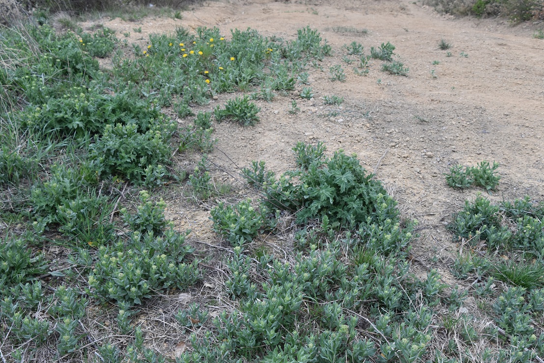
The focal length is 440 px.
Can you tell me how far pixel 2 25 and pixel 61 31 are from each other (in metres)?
1.11

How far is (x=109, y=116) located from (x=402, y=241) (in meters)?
2.98

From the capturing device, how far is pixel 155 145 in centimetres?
404

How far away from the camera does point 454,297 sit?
2822 mm

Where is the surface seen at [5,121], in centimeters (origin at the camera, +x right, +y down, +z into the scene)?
(-260, -58, 434)

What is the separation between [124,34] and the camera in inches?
276

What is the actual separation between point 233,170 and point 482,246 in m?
2.22

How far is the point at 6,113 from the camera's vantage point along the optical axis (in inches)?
173

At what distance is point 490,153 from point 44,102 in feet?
15.2

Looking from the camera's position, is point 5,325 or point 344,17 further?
point 344,17

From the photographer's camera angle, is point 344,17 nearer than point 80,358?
No

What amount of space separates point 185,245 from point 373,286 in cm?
137

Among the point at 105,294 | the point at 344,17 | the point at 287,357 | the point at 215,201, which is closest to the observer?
the point at 287,357

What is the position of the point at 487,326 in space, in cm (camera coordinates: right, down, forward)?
(131, 88, 266)

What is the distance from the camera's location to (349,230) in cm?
339

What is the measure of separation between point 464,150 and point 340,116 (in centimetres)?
138

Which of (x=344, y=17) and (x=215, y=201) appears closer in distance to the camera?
(x=215, y=201)

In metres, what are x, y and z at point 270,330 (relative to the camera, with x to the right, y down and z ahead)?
(-0.01, 0.85, 2.53)

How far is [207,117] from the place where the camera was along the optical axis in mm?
4760

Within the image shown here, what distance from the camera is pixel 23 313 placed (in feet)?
9.15

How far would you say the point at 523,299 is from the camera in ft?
9.06

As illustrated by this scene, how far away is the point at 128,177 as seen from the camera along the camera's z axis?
12.8 feet

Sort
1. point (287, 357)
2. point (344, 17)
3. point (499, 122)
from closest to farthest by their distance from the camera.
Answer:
1. point (287, 357)
2. point (499, 122)
3. point (344, 17)
